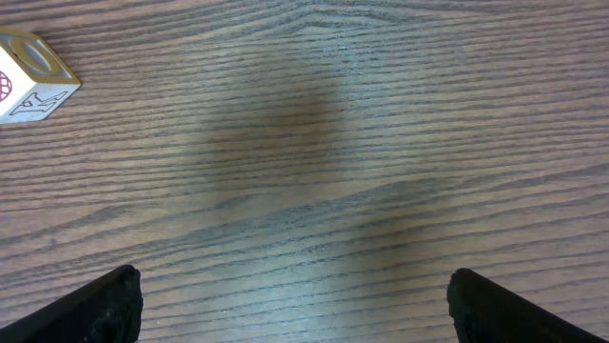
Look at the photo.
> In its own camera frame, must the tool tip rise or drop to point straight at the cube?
up
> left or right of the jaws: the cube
left
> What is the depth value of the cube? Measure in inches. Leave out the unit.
5.2
